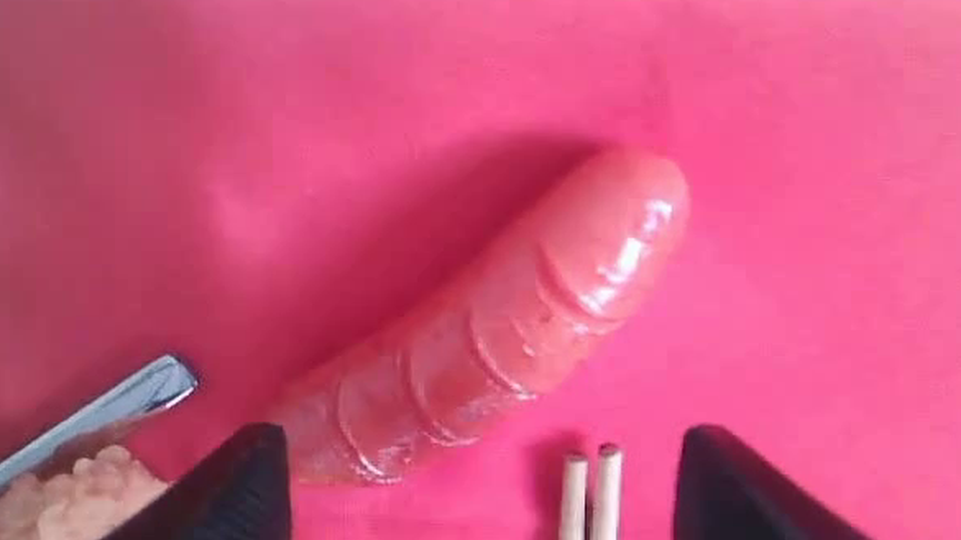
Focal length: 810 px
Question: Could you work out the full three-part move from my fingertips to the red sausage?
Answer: Right 0.002 m, then up 0.012 m, then forward 0.026 m

